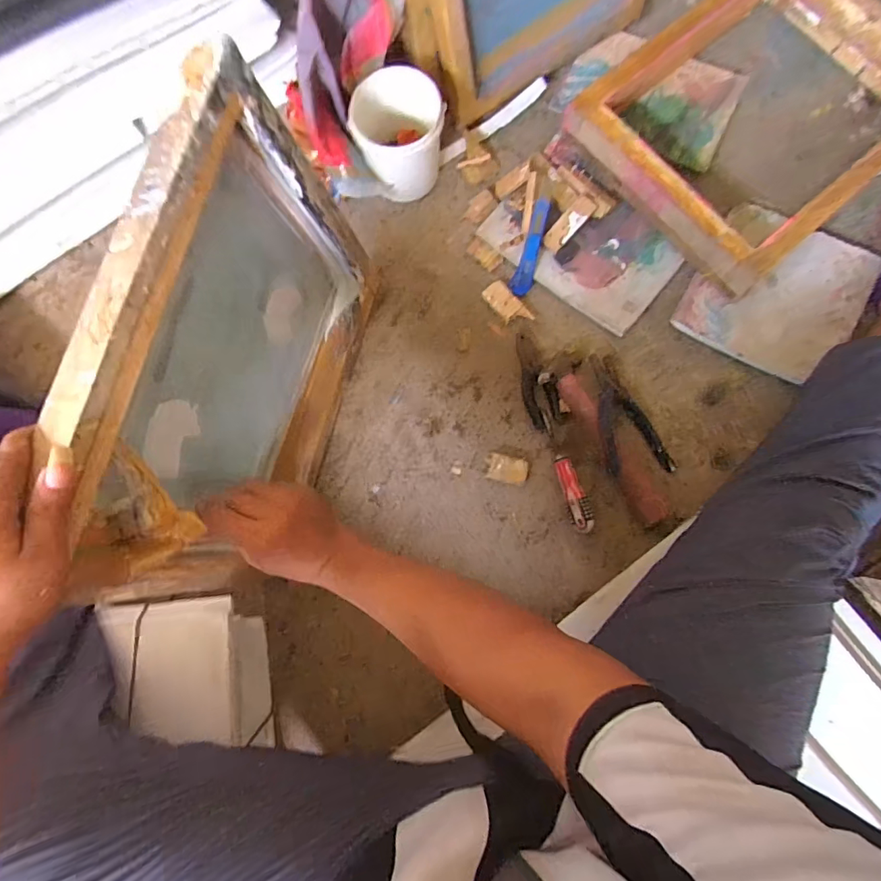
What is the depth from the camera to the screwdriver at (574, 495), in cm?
67.5
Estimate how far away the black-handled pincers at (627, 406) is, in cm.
71.0
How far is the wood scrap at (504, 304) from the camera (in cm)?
73.6
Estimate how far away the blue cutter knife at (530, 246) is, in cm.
72.7
